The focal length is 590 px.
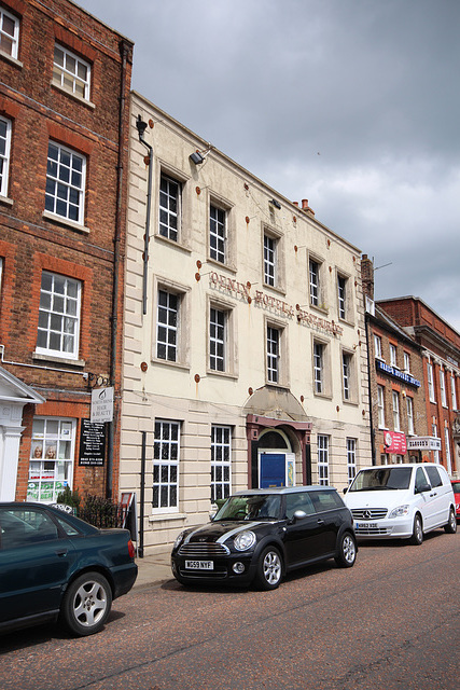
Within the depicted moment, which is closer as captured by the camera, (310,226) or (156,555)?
(156,555)

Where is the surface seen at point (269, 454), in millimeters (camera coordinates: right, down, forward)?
(1246, 3418, 18500)

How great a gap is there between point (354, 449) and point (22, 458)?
49.8ft

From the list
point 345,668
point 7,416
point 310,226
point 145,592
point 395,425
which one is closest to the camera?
point 345,668

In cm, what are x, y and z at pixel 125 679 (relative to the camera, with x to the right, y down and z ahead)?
(-86, 276, 488)

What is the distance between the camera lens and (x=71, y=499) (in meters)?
11.7

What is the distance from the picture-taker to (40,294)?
1225 centimetres

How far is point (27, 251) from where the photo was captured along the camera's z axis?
39.9 feet

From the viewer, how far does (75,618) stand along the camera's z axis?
6.26m

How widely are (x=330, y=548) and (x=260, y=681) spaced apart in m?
5.93

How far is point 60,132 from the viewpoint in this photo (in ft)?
43.8

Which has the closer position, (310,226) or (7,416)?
(7,416)

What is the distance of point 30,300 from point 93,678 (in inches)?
331

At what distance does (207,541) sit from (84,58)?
11831mm

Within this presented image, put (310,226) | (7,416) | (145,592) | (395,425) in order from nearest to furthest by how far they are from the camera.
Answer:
(145,592), (7,416), (310,226), (395,425)

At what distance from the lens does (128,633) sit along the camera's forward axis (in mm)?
6465

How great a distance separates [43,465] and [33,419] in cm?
92

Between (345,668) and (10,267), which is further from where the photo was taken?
(10,267)

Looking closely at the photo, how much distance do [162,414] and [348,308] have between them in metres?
12.3

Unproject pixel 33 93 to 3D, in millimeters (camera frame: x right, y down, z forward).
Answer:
(-4304, -5522, 12992)

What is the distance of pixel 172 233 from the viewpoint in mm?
16391

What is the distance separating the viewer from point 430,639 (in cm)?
575

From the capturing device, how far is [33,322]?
39.1 feet
